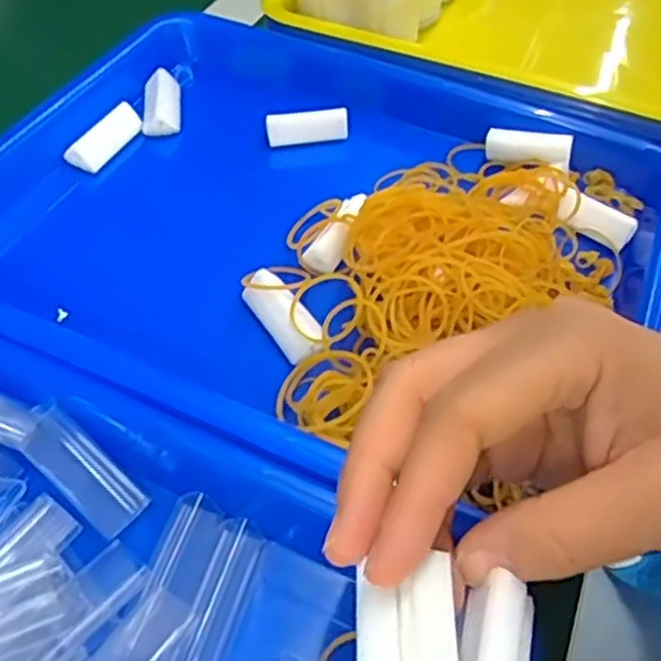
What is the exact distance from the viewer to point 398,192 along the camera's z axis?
32.5 cm

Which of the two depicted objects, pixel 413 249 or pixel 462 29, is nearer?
pixel 413 249

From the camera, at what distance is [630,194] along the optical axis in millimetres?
374

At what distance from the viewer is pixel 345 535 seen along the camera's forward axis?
0.184m

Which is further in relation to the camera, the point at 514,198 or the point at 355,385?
the point at 514,198

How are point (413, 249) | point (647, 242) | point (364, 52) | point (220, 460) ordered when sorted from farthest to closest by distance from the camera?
point (364, 52) → point (647, 242) → point (413, 249) → point (220, 460)

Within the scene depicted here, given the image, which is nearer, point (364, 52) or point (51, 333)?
point (51, 333)

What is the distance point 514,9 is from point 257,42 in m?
0.288

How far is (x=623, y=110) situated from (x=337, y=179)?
0.544 ft

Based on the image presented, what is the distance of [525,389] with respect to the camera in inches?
6.92

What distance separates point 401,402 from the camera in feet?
0.636

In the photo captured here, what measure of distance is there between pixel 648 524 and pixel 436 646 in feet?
0.194

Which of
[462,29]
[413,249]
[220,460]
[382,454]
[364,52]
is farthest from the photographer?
[462,29]

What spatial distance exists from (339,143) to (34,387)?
0.708 ft

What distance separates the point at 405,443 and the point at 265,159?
26.9cm

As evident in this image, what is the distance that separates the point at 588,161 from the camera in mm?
380

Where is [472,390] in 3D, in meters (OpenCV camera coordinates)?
(0.035, 0.015, 0.175)

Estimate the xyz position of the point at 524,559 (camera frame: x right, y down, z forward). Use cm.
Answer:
(4.9, 5.7, 18.3)

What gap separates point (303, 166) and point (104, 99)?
0.407ft

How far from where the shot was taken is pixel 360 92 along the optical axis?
1.342 feet

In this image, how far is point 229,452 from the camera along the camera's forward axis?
0.877 ft

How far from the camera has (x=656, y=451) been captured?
0.578 feet

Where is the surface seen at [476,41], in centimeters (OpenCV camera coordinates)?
(13.8, -27.4, 65.1)
